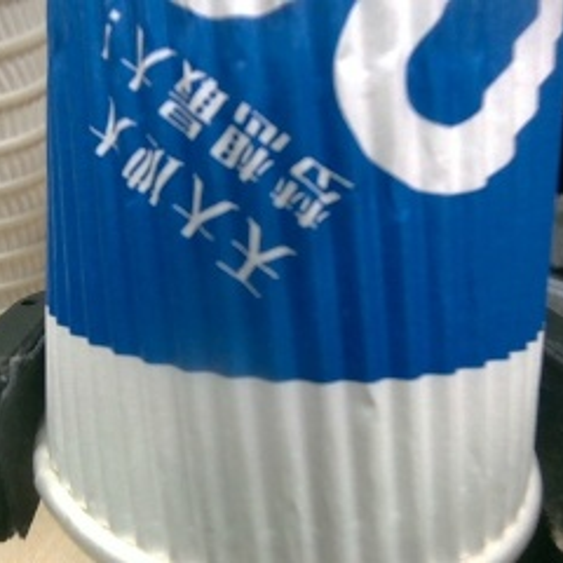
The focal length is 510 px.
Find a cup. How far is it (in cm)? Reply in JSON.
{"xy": [299, 235], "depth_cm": 4.9}
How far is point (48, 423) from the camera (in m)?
0.07
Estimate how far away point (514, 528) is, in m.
0.06
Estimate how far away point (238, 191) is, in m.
0.05
